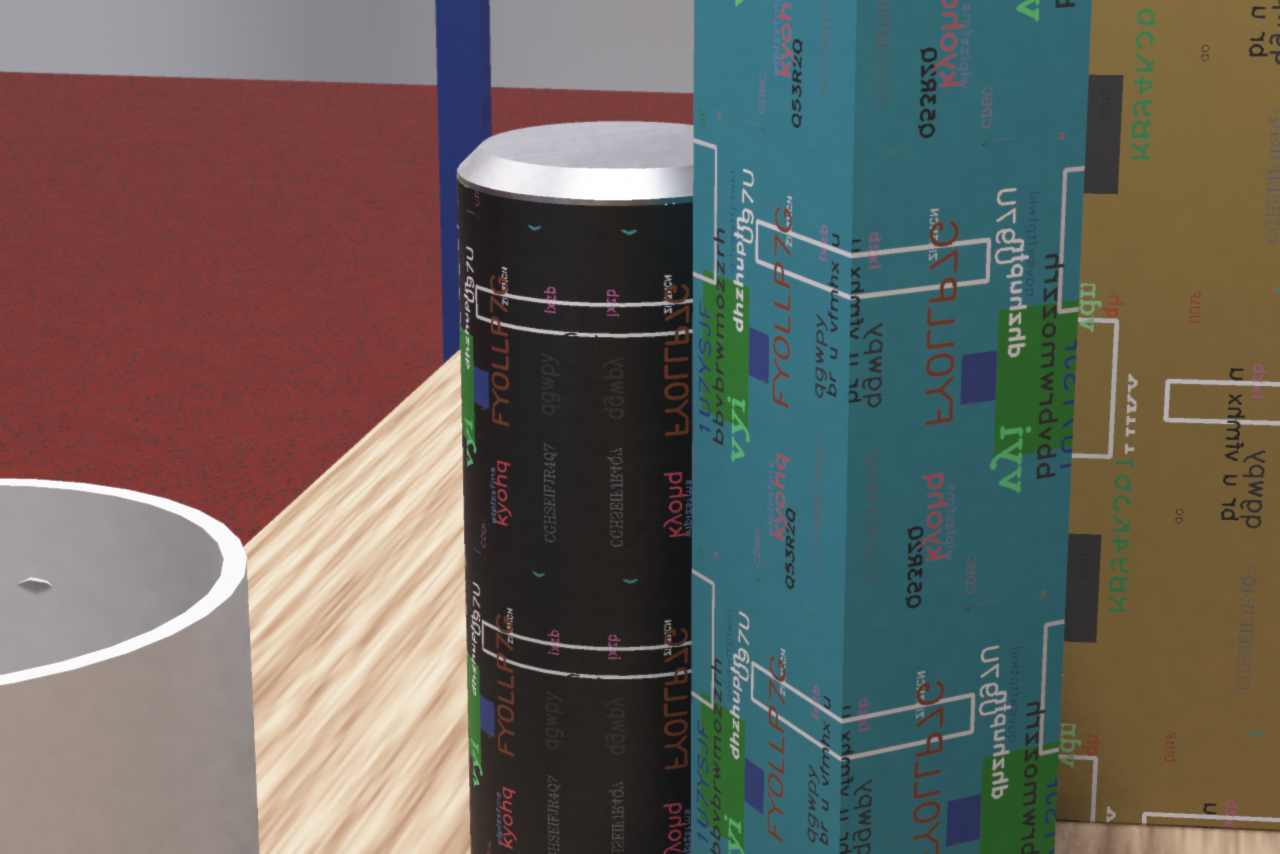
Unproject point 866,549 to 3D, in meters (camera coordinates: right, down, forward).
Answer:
(0.032, 0.017, 0.382)

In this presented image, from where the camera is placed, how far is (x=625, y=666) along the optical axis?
442 mm

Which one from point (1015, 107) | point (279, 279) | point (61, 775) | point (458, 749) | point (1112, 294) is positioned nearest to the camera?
point (61, 775)

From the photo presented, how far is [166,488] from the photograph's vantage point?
107.93 inches

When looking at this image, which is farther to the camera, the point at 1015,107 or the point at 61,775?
the point at 1015,107

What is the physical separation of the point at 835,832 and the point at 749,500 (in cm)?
5.1

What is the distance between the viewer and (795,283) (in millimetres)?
383

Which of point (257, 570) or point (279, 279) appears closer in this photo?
point (257, 570)

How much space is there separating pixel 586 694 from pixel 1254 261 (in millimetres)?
141

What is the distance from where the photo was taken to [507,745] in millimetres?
455

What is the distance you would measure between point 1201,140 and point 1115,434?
5.5cm

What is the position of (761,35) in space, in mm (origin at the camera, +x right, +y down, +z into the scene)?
(17, -55, 383)

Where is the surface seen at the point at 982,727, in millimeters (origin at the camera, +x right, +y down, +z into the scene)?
(51, 44, 399)

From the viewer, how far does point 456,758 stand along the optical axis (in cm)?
53.9

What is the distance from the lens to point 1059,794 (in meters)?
0.51

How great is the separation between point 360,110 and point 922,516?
4681mm

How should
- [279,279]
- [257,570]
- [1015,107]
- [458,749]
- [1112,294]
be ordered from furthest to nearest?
[279,279]
[257,570]
[458,749]
[1112,294]
[1015,107]

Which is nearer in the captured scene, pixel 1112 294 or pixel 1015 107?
pixel 1015 107

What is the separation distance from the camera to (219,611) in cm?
34.5

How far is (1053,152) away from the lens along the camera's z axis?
1.245 ft

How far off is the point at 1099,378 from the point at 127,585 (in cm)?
18.4

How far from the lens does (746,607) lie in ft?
1.34

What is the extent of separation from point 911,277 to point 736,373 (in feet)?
0.13
